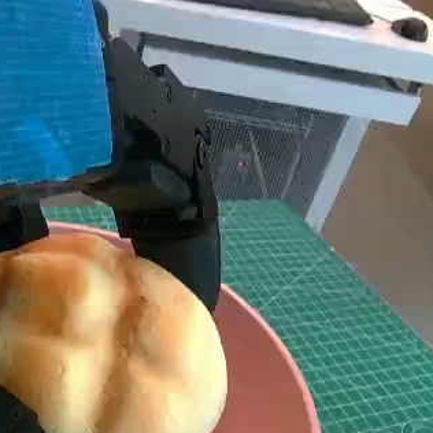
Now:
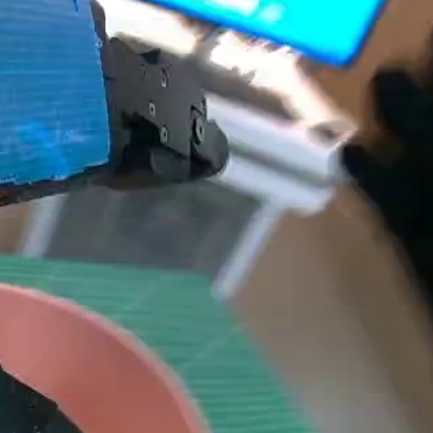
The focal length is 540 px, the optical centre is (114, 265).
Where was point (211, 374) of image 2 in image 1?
[305, 305]
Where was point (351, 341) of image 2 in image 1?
out of view
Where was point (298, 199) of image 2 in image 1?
[385, 109]
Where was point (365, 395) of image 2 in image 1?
out of view
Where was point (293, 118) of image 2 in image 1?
[366, 21]
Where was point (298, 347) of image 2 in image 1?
[405, 278]
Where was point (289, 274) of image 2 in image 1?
[386, 202]
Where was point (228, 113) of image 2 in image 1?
[290, 27]
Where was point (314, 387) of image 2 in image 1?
[430, 318]
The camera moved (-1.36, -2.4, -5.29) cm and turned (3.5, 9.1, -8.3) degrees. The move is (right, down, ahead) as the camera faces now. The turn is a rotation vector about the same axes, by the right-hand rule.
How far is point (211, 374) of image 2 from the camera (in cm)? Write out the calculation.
In image 1: (305, 305)
Lens distortion: small
Corrected for the turn = (305, 305) rotated by (-3.5, -9.1, 8.3) degrees = (205, 356)
Disparity in y = 356 - 374 = -18 px
Pixels from centre = 356 - 265 = 91 px
Depth = (focal length * move down - pixels from centre * move ahead) / disparity = (540 * (-2.4) - 91 * (-5.29)) / (-18) = (-1296 - (-481.39)) / (-18) = -814.61 / (-18) = 45.3 cm
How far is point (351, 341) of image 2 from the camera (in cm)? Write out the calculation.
In image 1: out of view, so can't triangulate
Estimated depth: about 205.5 cm
